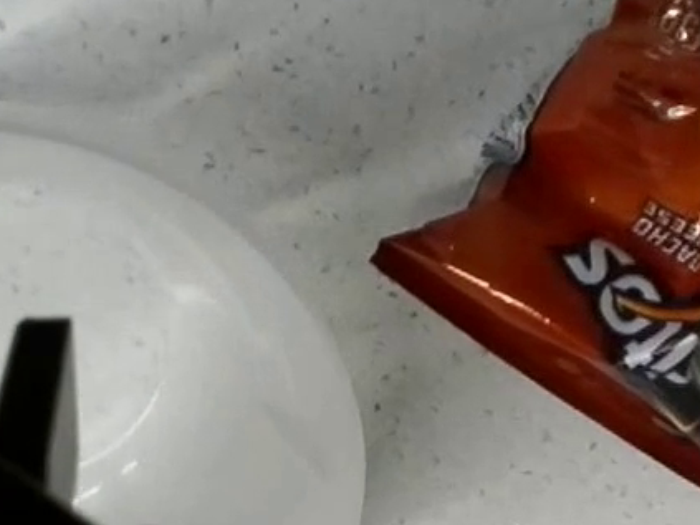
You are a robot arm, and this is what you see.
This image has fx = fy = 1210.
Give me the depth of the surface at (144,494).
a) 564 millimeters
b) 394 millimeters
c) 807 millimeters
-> b
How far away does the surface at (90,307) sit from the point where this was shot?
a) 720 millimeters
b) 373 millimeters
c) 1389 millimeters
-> b
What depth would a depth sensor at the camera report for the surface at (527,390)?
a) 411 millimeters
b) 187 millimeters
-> a
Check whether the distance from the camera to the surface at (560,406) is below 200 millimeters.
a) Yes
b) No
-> b
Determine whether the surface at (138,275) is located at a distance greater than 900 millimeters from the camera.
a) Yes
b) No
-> b
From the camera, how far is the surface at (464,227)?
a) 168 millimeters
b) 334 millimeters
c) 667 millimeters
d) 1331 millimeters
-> b
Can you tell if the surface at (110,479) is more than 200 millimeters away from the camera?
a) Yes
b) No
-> a
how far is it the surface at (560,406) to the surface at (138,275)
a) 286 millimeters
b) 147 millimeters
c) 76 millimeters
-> b
